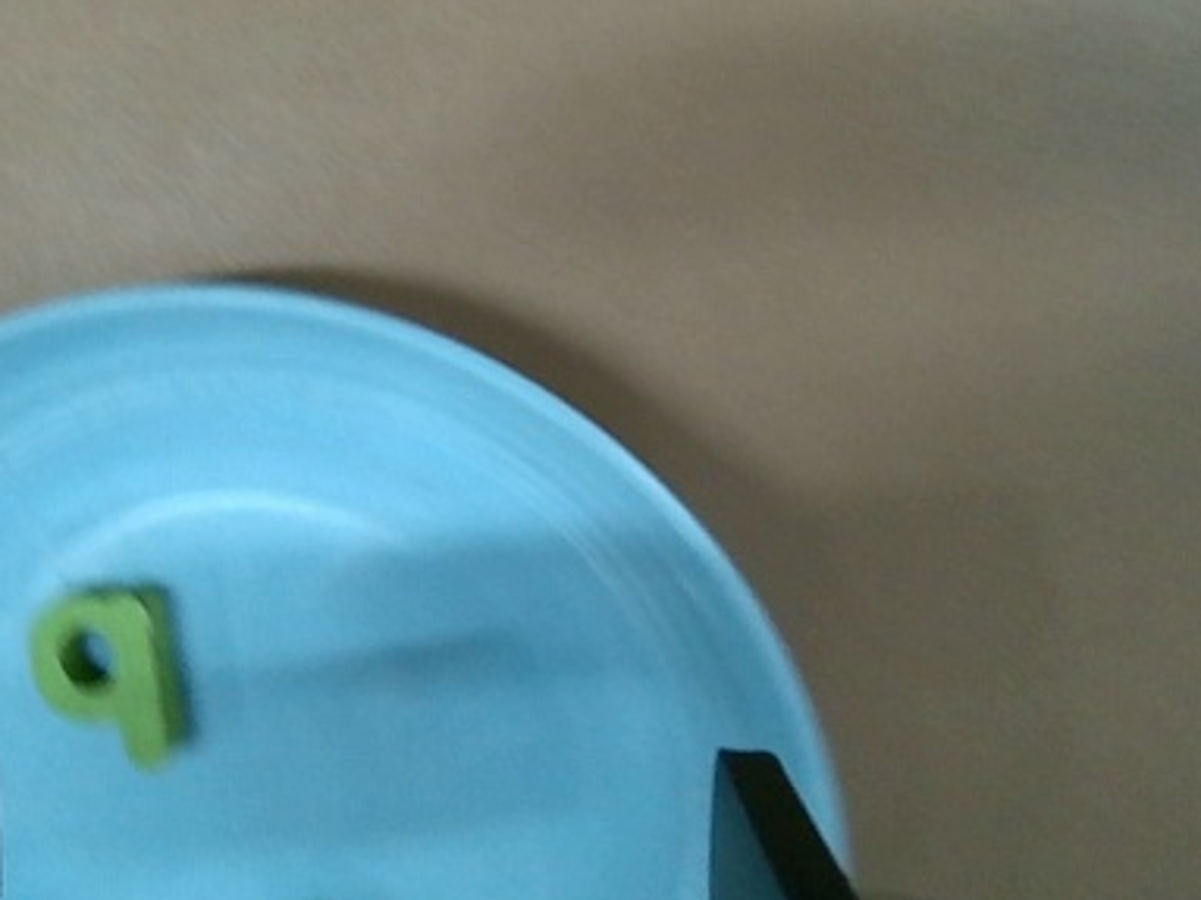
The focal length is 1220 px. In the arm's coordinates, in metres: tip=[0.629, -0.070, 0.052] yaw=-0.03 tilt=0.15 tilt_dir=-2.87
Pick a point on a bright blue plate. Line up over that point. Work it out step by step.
Bright blue plate: pixel (453, 518)
Spot straight below the gripper: (411, 674)
Gap right in the picture ~ 0.008 m
Gap up in the picture ~ 0.028 m
Picture right, in the arm's axes = (cos(yaw), sin(yaw)) = (cos(-0.03), sin(-0.03)) = (1.000, -0.030)
Picture up, in the arm's axes = (-sin(yaw), cos(yaw)) = (0.030, 1.000)
Move = gap right * picture right + gap up * picture up = 0.008 * (1.000, -0.030) + 0.028 * (0.030, 1.000) = (0.009, 0.028) m
Target = tip + move = (0.629, -0.070) + (0.009, 0.028) = (0.638, -0.042) m
Distance to move = sqrt(0.009**2 + 0.028**2) = 0.029 m
Already lined up (within 0.02 m)? 0.029 >= 0.02, so no
